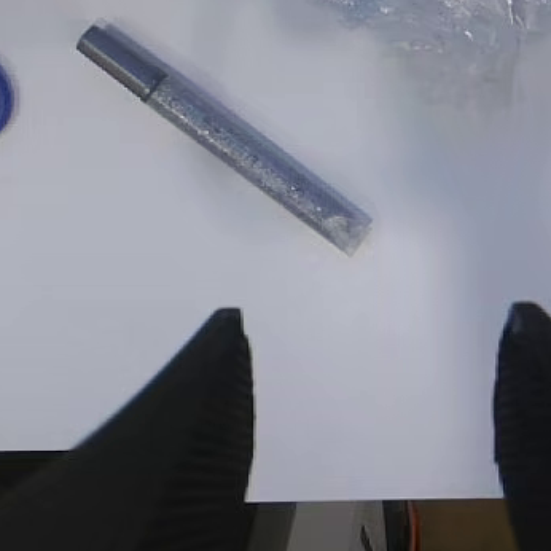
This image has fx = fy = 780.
Please estimate the real-world length of the silver pen, taking its longest visible dimension.
[A] 13.0 cm
[B] 21.2 cm
[A] 13.0 cm
